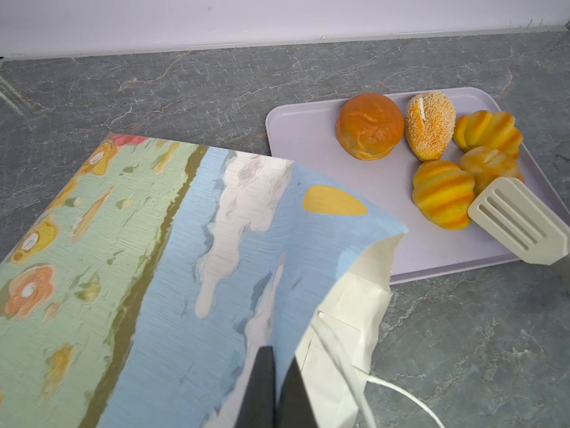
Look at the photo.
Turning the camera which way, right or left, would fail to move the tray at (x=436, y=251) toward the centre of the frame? Left
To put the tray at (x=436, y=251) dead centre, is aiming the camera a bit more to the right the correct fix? Yes
